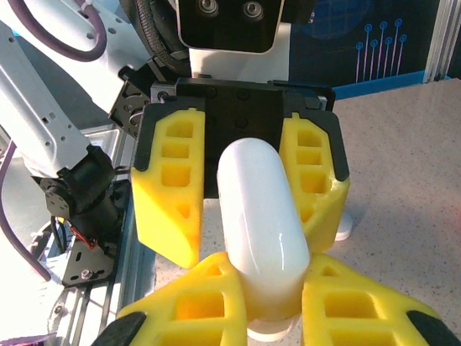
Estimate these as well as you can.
[request] Measure the width of the charging case from the image. In centimetres, please. Roughly is fine.
[reply] 2 centimetres
[request] Along its longest axis, how long is the charging case, in centimetres? Roughly is fine.
[reply] 6 centimetres
[request] For this image, determine the depth of the charging case. In centimetres, please. Roughly is fine.
[reply] 9 centimetres
